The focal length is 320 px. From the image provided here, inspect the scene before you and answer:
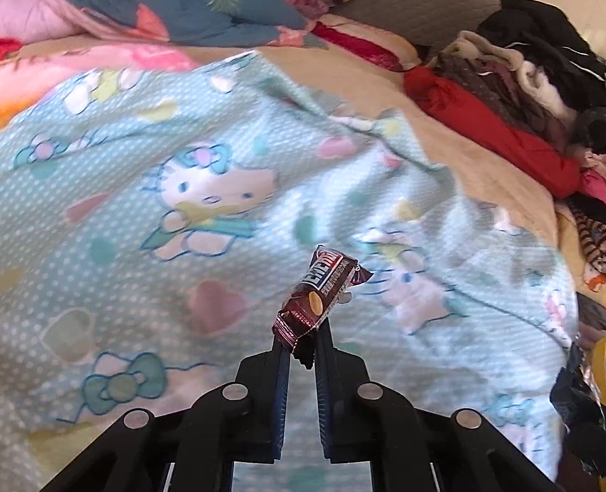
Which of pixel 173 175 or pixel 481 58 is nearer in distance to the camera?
pixel 173 175

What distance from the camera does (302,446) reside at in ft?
0.40

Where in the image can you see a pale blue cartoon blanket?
[101,216]

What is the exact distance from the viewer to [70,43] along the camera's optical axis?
45.2cm

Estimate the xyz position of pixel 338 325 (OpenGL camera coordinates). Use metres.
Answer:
(0.020, -0.045, -0.176)

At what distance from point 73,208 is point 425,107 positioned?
28.26 inches

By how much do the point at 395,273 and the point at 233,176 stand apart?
5.42 inches

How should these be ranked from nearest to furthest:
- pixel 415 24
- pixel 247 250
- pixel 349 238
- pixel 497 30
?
1. pixel 247 250
2. pixel 349 238
3. pixel 497 30
4. pixel 415 24

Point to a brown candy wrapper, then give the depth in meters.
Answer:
(318,296), 0.114 meters

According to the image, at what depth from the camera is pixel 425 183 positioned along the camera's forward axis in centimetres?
31.4

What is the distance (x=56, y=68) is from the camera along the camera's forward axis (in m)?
0.21

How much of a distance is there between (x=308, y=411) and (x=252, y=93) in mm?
268

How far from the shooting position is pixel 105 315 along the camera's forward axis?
0.13m

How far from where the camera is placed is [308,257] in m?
0.20

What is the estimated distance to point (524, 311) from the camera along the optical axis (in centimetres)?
22.7

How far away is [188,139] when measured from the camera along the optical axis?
0.22 m

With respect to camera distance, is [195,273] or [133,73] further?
[133,73]

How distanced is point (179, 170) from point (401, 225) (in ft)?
0.59

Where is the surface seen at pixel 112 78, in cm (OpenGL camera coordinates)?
(-17.8, 16.0, -22.9)
